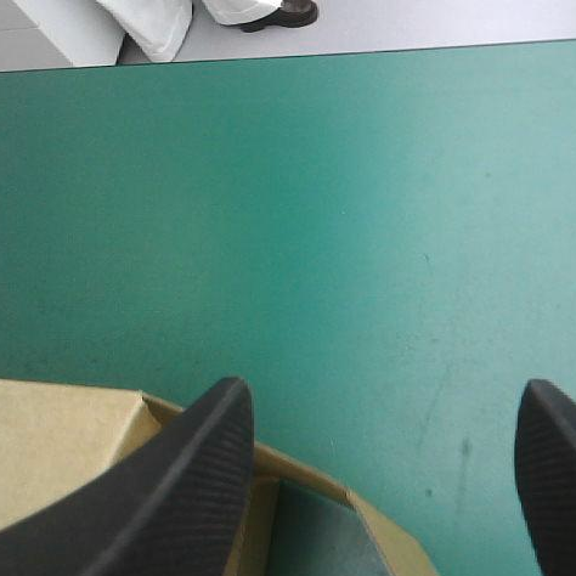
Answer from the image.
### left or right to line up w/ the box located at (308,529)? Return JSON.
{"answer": "left"}

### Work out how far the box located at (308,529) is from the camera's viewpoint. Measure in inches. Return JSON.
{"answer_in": 16.1}

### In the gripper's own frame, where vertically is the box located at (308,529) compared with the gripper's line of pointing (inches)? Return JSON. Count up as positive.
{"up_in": -9.5}

